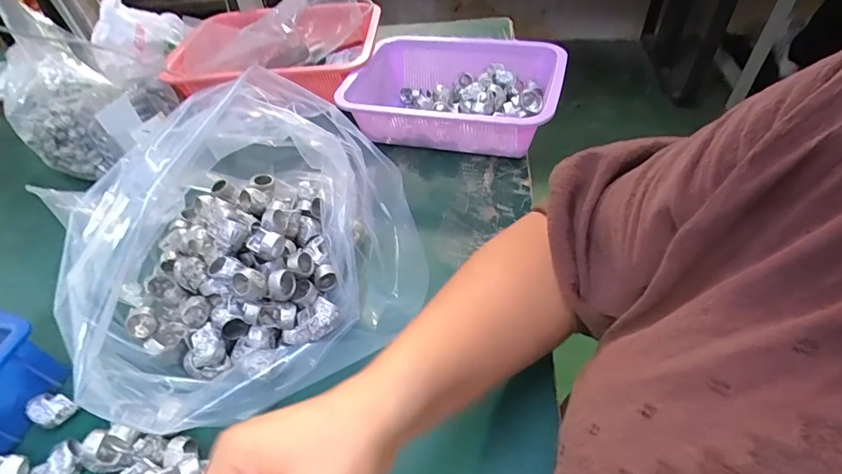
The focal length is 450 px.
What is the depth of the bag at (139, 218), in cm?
38.3
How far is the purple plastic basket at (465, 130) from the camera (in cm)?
59.4
